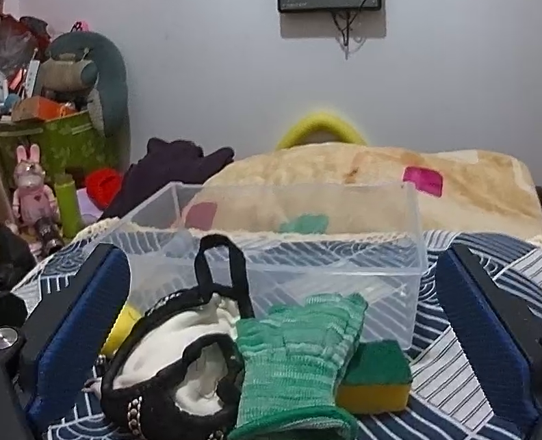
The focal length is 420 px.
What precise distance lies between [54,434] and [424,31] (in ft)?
5.237

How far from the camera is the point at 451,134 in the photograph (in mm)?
1522

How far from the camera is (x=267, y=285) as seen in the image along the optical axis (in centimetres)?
27.9

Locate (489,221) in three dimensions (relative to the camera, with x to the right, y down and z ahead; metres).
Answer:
(0.394, 0.016, 0.699)

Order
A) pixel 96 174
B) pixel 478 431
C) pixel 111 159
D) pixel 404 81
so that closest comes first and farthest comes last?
pixel 478 431 → pixel 96 174 → pixel 404 81 → pixel 111 159

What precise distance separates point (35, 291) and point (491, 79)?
62.33 inches

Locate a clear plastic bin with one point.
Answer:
(291, 249)

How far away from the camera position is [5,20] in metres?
1.625

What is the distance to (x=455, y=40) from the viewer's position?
136.8 cm

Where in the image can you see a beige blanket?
(359, 178)

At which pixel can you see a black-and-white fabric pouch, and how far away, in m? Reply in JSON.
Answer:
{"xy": [173, 374], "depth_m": 0.200}

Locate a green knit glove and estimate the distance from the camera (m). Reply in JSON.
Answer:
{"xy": [298, 363], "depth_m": 0.208}

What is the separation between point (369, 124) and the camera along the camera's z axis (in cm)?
160.0

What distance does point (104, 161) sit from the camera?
1.803 m

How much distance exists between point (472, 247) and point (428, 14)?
1.326m

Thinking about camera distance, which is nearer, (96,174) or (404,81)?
(96,174)

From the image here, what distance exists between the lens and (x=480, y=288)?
3.70 inches

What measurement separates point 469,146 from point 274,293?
1.496 m

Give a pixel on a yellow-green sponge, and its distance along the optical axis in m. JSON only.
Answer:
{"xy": [377, 378], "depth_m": 0.230}

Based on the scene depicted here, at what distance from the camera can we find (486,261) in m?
0.329

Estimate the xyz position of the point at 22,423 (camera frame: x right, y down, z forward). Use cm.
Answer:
(-4.1, 3.6, 5.7)
